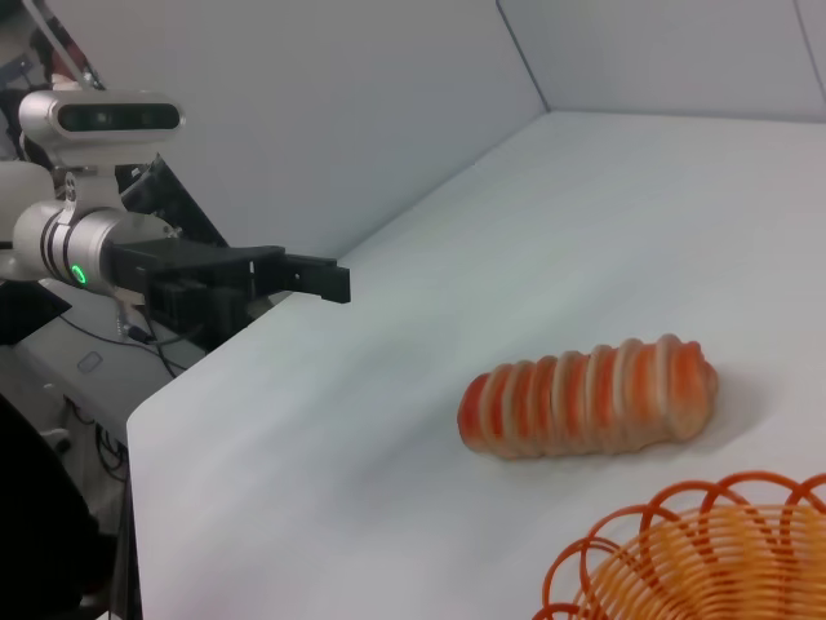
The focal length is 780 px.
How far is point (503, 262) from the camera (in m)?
0.66
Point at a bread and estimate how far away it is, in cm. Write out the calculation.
Location: (587, 397)
Edges: (458, 430), (718, 378)
Size in pixels = √((718 - 458)² + (430 - 378)²) = 265 px
Real size ≈ 14.1 cm
Depth = focal length · real size / size in pixels = 780 · 14.1 / 265 = 41.5 cm
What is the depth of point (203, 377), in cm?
82.0
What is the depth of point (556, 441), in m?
0.41
